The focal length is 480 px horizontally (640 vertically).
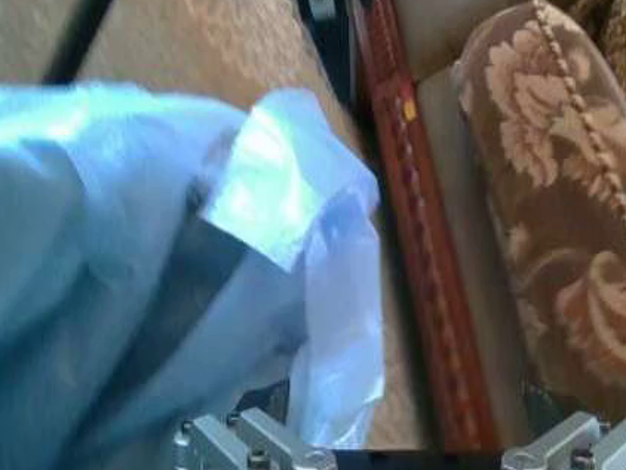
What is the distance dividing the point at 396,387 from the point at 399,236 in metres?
0.193

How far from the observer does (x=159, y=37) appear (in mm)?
640

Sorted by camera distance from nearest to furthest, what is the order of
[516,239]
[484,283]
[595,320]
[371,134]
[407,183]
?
[595,320]
[516,239]
[484,283]
[407,183]
[371,134]

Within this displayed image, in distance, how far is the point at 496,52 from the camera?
0.690m

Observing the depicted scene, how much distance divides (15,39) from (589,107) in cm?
66.4

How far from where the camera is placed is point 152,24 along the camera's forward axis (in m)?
0.636

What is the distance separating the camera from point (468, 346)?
71.9cm

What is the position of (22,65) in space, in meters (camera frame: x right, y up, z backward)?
(-0.264, 0.117, -0.485)

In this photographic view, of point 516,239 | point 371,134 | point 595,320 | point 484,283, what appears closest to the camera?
point 595,320

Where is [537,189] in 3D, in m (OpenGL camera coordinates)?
(0.305, 0.047, -0.624)

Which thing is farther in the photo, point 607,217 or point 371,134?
point 371,134

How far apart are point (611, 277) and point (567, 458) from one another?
531 millimetres

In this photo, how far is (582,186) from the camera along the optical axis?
59.7cm

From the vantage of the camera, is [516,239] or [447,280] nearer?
[516,239]

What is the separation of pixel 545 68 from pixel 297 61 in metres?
0.440

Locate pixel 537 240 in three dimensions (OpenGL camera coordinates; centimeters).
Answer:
(30.0, -0.6, -61.2)

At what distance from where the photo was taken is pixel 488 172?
67.4 cm

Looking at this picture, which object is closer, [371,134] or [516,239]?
[516,239]

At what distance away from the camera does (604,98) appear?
0.627 meters

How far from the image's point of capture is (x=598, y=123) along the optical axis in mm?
611

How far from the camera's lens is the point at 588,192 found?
0.592 metres

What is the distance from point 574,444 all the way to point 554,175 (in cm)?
55.9

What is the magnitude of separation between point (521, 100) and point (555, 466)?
61.5 cm
